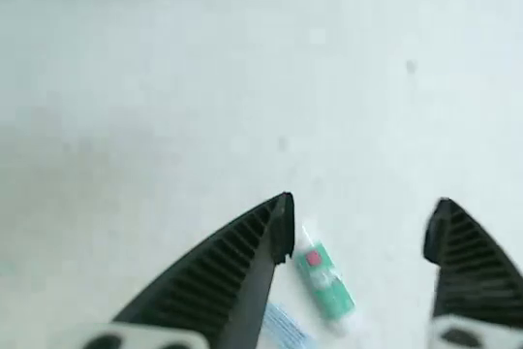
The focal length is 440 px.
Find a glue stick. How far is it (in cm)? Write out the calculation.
Location: (324, 287)
Edges: (298, 235), (350, 329)
Span in pixels = √((350 - 298)² + (329 - 235)²) = 107 px
Actual span ≈ 7.0 cm
Depth = focal length · actual span / span in pixels = 440 · 7.0 / 107 = 28.8 cm
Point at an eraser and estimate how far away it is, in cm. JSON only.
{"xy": [286, 332], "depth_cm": 27.1}
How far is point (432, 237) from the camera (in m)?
0.12
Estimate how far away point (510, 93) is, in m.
0.37
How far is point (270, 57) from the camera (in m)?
0.35
